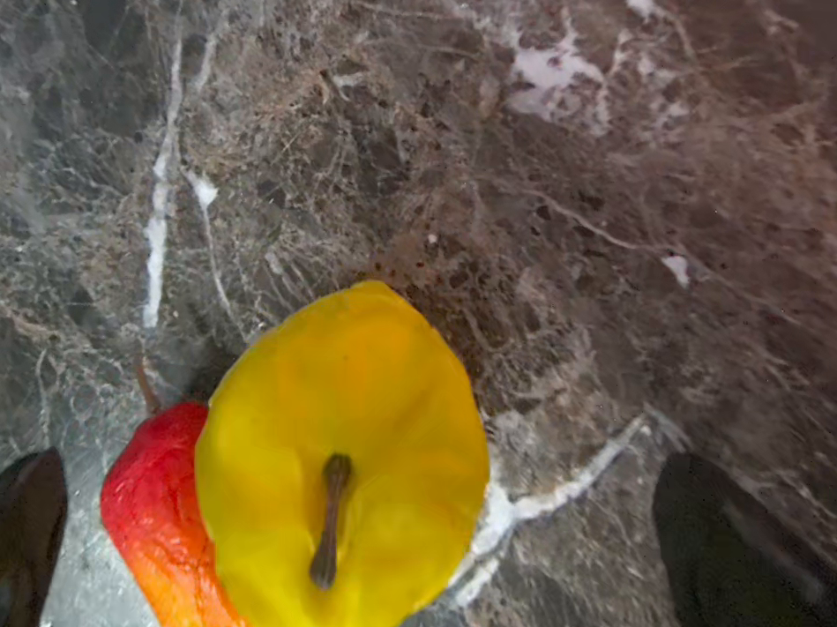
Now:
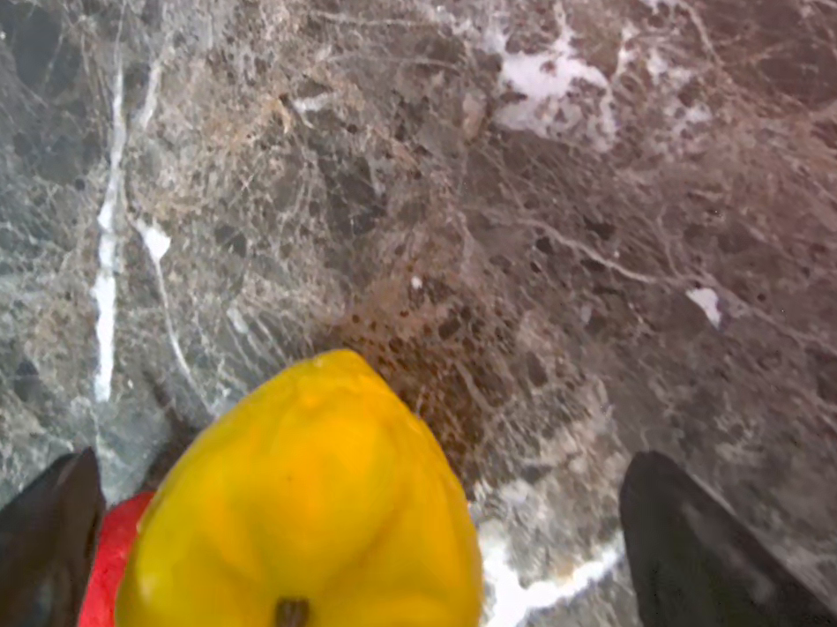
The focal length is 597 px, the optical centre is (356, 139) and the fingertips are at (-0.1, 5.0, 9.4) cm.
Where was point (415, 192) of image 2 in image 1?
[435, 161]
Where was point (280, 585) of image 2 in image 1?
[332, 442]
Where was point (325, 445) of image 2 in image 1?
[372, 337]
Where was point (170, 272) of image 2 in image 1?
[216, 218]
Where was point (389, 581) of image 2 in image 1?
[422, 441]
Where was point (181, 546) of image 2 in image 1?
[255, 404]
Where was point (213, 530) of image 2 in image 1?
[283, 392]
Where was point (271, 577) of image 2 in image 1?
[326, 434]
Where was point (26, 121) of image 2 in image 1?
[92, 79]
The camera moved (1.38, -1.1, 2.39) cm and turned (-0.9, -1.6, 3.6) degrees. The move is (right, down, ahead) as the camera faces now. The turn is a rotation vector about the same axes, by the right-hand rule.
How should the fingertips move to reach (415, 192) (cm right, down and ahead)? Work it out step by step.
Match in image 1: (435, 161)
Lens distortion: small
Without the rotation = (435, 161) rotated by (0.9, 1.6, -3.6) degrees = (453, 146)
Parallax in y = 146 − 192 = -46 px
Pixels from centre = 146 − 139 = 7 px
Depth = (focal length × move down − pixels from centre × move ahead) / parallax = (597 × (-1.1) − 7 × 2.39) / (-46) = (-656.7 − 16.73) / (-46) = -673.43 / (-46) = 14.6 cm
Right of the camera = (x − centre x) × depth / focal length = (415 − 356) × 14.6 / 597 = 1.4 cm
Down from the camera = (y − centre y) × depth / focal length = (192 − 139) × 14.6 / 597 = 1.3 cm
From the fingertips = (right, down, depth) − fingertips = (1.4, 1.3, 14.6) − (-0.1, 5.0, 9.4) = (1.5, -3.7, 5.2) cm
Between the fingers? no
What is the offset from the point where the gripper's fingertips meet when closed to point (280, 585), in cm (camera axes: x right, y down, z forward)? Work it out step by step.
Match in image 1: (332, 442)
Lens distortion: small
Without the rotation = (332, 442) rotated by (0.9, 1.6, -3.6) degrees = (367, 431)
Parallax in y = 431 − 585 = -154 px
Pixels from centre = 431 − 139 = 292 px
Depth = (focal length × move down − pixels from centre × move ahead) / parallax = (597 × (-1.1) − 292 × 2.39) / (-154) = (-656.7 − 697.88) / (-154) = -1354.58 / (-154) = 8.8 cm
Right of the camera ≈ -1.1 cm
Down from the camera ≈ 6.2 cm
From the fingertips = (right, down, depth) − fingertips = (-1.1, 6.2, 8.8) − (-0.1, 5.0, 9.4) = (-1.0, 1.2, -0.6) cm
Between the fingers? yes
